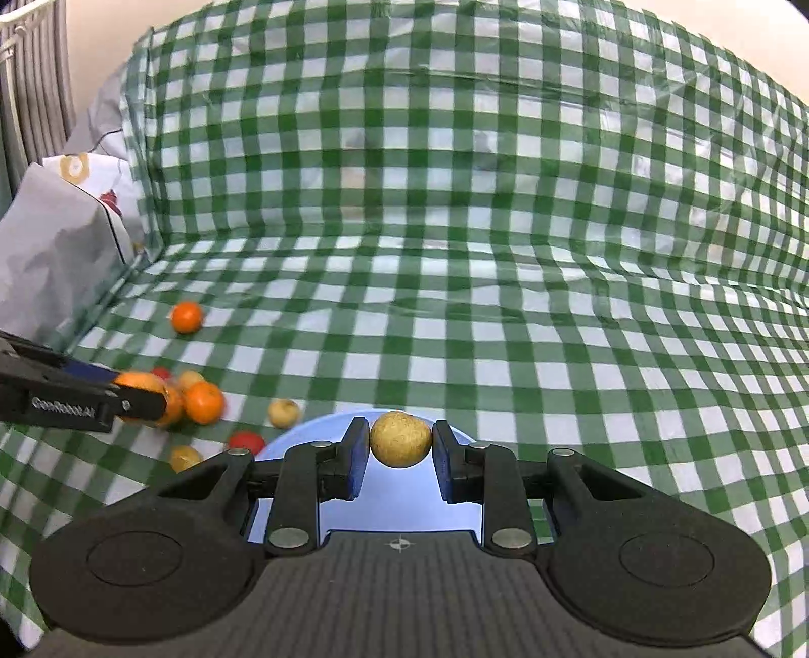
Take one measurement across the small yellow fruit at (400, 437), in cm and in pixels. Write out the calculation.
Physical span ~ 2.1 cm
Edges: (390, 467), (409, 414)
Apparent span = sqrt((409 - 390)**2 + (467 - 414)**2) = 56 px
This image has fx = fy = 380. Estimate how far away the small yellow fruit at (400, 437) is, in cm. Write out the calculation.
Depth = focal length * physical span / apparent span = 380 * 2.1 / 56 = 14.2 cm
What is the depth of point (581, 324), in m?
0.404
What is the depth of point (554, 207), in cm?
50.2
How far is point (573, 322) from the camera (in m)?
0.407
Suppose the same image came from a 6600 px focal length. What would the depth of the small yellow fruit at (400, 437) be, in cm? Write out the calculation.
Depth = focal length * physical span / apparent span = 6600 * 2.1 / 56 = 247.5 cm
